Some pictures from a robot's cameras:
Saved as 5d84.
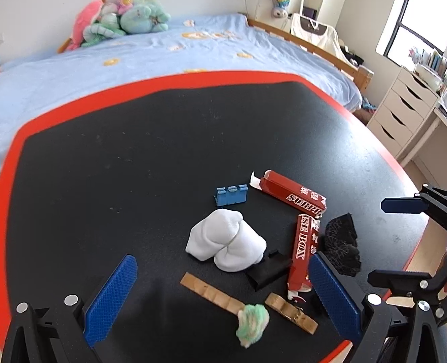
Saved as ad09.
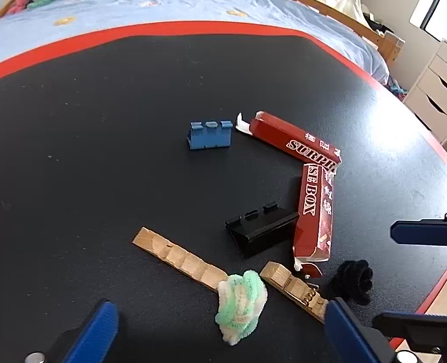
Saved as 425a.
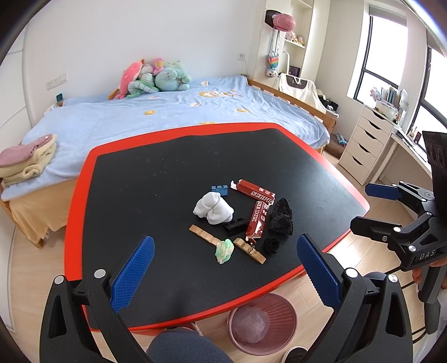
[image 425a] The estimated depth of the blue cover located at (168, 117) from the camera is 75.3 cm.
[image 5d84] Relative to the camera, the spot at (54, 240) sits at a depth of 15.7 cm.
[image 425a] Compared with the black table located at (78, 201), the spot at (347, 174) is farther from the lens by 107.5 cm.
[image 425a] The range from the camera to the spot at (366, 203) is 37.5 cm.
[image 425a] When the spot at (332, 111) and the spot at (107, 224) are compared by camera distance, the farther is the spot at (332, 111).
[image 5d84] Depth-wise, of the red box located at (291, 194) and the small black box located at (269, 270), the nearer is the small black box.
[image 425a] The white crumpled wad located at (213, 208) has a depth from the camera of 27.7 cm.
